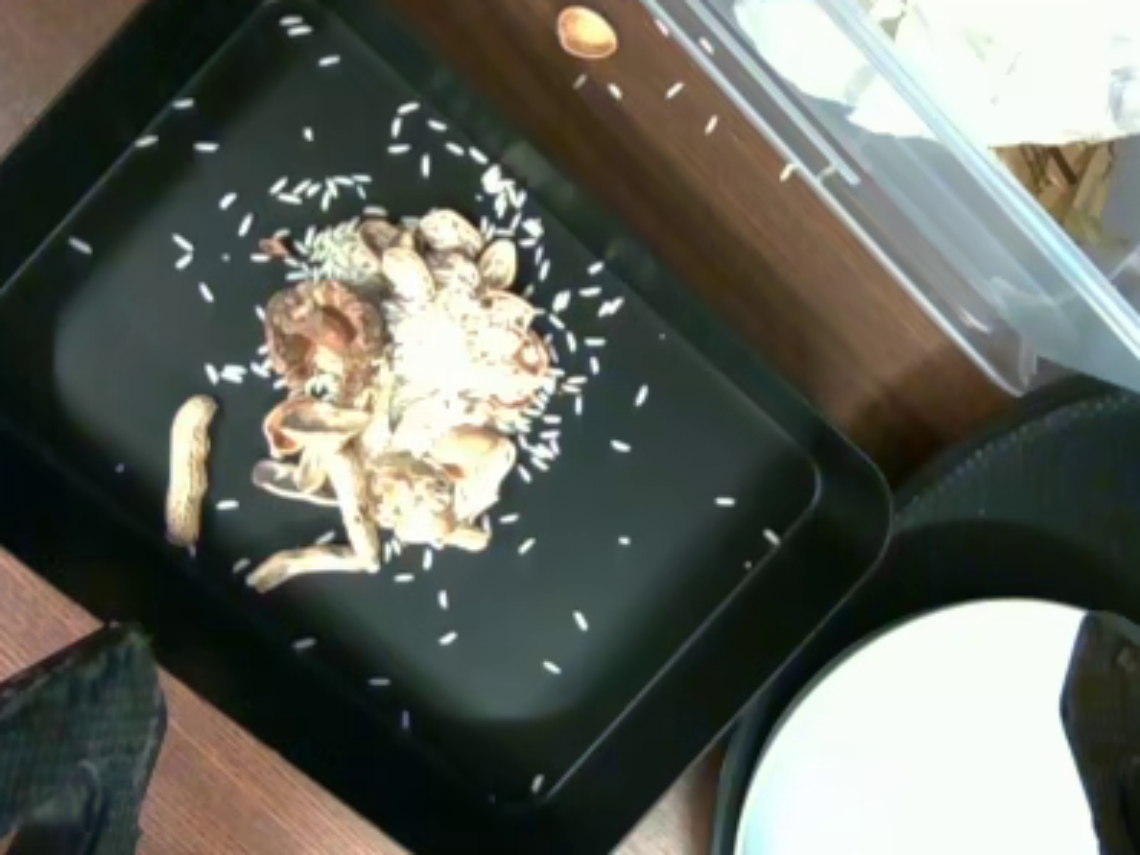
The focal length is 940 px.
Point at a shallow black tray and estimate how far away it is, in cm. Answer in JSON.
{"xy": [27, 349], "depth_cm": 29.5}
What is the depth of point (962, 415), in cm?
34.2
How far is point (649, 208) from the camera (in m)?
0.319
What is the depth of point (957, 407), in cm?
34.2
